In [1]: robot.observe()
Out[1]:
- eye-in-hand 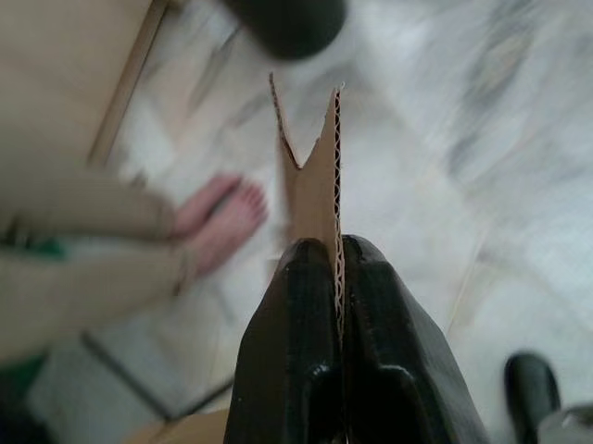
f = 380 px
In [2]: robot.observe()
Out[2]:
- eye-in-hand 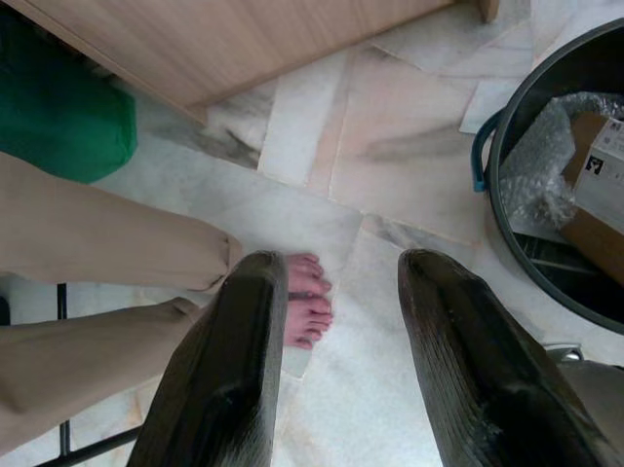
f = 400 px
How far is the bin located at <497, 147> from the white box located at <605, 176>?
12.1cm
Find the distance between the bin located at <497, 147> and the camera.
37.6cm
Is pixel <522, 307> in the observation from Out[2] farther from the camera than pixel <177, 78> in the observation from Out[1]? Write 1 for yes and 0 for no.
0
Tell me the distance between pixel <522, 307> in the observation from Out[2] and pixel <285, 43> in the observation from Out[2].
54.3cm
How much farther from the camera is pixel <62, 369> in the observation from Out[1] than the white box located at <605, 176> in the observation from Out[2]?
57.4cm
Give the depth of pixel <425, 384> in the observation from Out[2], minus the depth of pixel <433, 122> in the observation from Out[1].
-58.5cm
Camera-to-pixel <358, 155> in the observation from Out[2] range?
70.3cm
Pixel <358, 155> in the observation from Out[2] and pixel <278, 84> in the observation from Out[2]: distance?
22.3cm
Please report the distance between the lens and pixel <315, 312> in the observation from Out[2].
66.1cm
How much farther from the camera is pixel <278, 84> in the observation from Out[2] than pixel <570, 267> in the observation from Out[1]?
22.3cm
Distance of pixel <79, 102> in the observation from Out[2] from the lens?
77.1cm
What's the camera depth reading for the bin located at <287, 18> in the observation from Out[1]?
77.6cm
